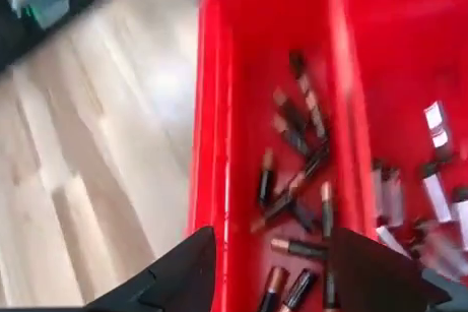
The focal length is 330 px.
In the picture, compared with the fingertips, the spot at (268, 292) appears lower.
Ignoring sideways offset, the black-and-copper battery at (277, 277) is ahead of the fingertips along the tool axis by 5.1 in.
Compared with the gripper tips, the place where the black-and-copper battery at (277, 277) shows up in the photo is lower.
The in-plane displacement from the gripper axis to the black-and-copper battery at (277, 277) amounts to 0.5 in to the right and 4.4 in down.
